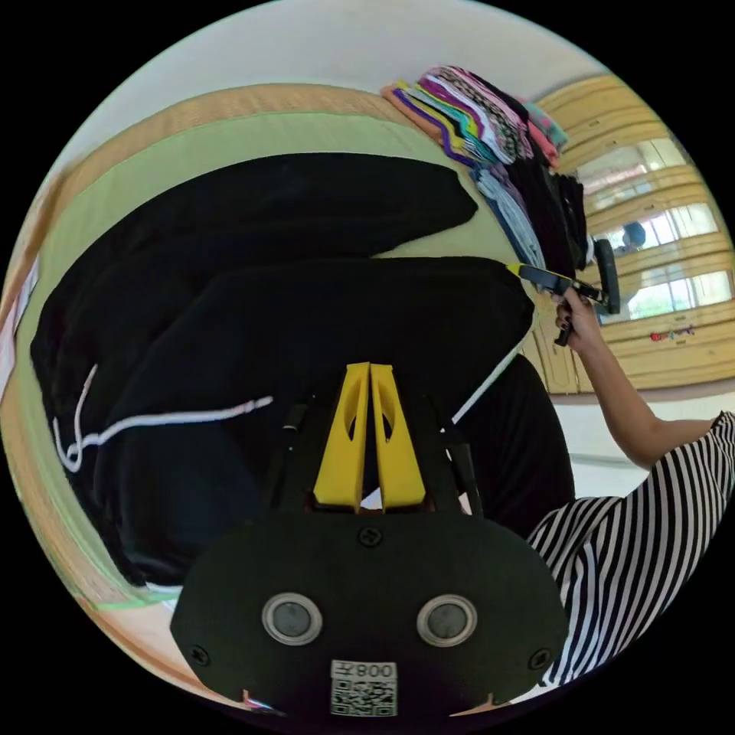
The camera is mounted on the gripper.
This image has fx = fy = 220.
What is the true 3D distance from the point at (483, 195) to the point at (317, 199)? about 69.2 centimetres
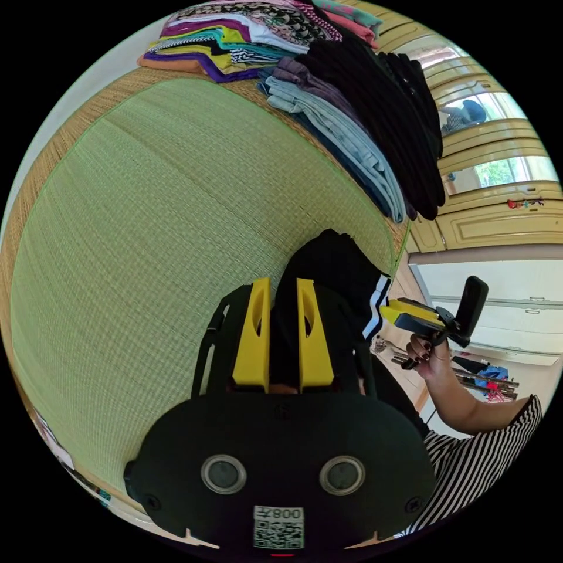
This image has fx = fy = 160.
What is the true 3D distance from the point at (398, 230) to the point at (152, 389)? about 68.8 centimetres
